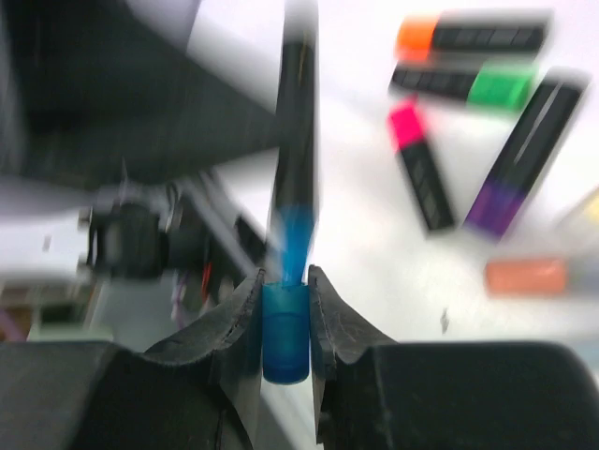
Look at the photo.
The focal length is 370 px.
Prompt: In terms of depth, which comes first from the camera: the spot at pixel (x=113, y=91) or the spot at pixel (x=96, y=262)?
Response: spot at pixel (x=113, y=91)

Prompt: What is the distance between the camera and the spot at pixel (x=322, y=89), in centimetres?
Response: 36.8

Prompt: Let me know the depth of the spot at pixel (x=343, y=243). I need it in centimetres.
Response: 33.9

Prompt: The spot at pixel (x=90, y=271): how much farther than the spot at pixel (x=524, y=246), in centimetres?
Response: 13.8

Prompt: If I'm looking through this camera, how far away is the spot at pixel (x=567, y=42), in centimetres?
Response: 22.3

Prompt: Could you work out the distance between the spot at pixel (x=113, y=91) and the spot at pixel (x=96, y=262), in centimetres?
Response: 31.5

